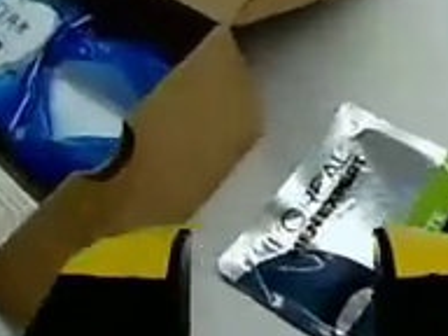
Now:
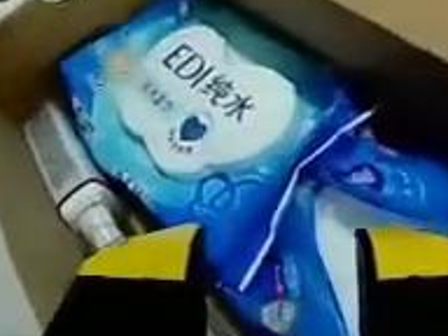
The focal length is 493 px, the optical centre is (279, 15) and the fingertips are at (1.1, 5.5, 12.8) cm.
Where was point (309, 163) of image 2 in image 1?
[50, 48]
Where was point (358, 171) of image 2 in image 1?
[78, 50]
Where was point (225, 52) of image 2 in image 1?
out of view
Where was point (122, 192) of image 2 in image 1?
out of view
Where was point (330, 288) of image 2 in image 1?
[48, 113]
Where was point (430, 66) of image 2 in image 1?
out of view
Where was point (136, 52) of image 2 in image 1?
out of view
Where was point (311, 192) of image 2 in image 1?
[50, 65]
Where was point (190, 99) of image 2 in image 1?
out of view
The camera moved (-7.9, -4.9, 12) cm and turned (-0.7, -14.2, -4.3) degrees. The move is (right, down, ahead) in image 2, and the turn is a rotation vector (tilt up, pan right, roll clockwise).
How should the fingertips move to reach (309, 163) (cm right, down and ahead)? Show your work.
In image 1: (50, 48)
Lens distortion: large, but it has little effect on this depth
Corrected for the turn = (50, 48) rotated by (0.7, 14.2, 4.3) degrees = (184, 28)
Disparity in y = 28 - 163 = -135 px
Pixels from centre = 28 - 15 = 13 px
Depth = (focal length * move down - pixels from centre * move ahead) / disparity = (493 * (-4.9) - 13 * 12) / (-135) = (-2415.7 - 156) / (-135) = -2571.7 / (-135) = 19.0 cm
Right of the camera: about 1.2 cm
Down from the camera: about 6.0 cm
From the fingertips = (right, down, depth) - fingertips = (1.2, 6.0, 19.0) - (1.1, 5.5, 12.8) = (0.1, 0.5, 6.2) cm
Would the fingertips close on that exact spot? no
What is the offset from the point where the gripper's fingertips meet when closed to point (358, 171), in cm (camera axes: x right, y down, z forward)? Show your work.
In image 1: (78, 50)
Lens distortion: too large to triangulate
Depth by eye: about 17.7 cm
Right of the camera: about 3.0 cm
Down from the camera: about 5.9 cm
From the fingertips = (right, down, depth) - fingertips = (3.0, 5.9, 17.7) - (1.1, 5.5, 12.8) = (1.9, 0.4, 4.9) cm
Would the fingertips close on that exact spot? no
